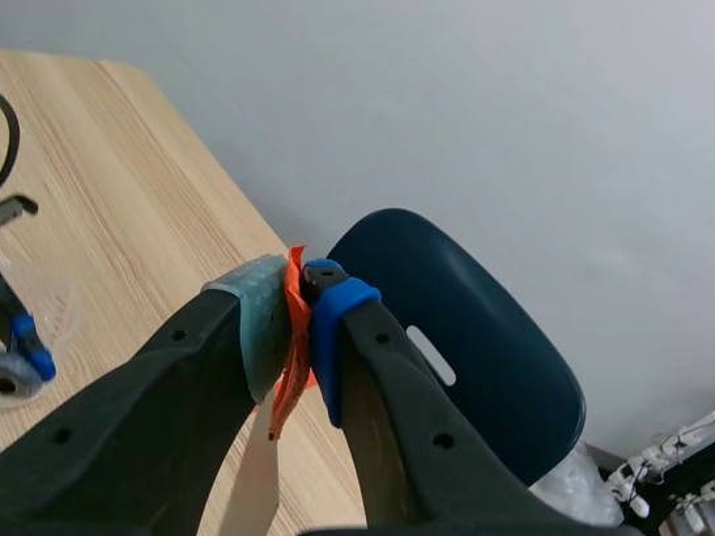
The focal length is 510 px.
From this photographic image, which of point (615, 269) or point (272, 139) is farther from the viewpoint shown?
point (615, 269)

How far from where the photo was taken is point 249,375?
10.5cm

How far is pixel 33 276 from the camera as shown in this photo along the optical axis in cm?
48.8

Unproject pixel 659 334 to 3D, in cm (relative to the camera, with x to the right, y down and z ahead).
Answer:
(81.7, 17.9, 139.4)

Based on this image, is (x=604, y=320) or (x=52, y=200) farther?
(x=604, y=320)

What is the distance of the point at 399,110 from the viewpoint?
1.069 metres

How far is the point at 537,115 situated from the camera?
41.66 inches

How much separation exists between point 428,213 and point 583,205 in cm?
35.3

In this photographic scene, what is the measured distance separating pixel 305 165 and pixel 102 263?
26.60 inches

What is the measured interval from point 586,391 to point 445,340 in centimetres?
99.5

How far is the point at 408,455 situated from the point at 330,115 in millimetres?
1081

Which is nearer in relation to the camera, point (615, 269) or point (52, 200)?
point (52, 200)

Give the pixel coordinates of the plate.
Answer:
(247, 503)

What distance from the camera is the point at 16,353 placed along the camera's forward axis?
233 millimetres

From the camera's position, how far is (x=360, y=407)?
0.088 m

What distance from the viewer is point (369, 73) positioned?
3.369 ft

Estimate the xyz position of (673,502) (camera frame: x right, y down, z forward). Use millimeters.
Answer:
(955, 710, 1553)

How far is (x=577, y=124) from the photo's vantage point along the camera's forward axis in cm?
106.5
